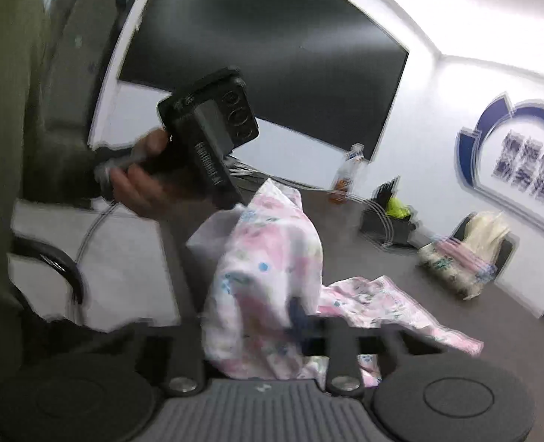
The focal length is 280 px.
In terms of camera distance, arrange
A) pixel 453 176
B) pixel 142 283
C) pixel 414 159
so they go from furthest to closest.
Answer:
pixel 414 159 → pixel 453 176 → pixel 142 283

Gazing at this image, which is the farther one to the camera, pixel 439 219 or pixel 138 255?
pixel 439 219

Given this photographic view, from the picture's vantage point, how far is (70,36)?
1.234m

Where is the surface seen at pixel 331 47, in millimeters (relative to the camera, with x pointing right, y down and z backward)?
(521, -1508, -2041)

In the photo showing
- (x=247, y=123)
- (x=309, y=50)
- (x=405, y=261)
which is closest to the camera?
(x=247, y=123)

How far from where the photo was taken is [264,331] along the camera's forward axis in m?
0.113

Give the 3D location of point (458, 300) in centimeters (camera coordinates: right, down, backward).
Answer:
(37.9, 15.5, -45.6)

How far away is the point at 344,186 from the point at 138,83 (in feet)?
5.093

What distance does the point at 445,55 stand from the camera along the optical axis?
249.5cm

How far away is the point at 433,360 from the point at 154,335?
82 millimetres

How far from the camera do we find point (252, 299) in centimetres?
11.4

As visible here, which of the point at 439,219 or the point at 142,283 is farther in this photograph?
the point at 439,219

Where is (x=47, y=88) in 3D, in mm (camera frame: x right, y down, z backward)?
(-1589, -983, -1333)

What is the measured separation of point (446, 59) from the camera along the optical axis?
2.512m

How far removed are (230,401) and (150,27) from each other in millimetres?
2093

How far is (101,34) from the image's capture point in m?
1.339

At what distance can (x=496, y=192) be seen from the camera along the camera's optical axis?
6.633 feet

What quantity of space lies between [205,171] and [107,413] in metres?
0.170

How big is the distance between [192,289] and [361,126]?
2.696 meters

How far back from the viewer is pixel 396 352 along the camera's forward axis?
0.067 m

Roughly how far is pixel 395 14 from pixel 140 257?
322.9 centimetres

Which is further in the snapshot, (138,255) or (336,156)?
(336,156)

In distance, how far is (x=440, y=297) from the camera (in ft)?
1.426
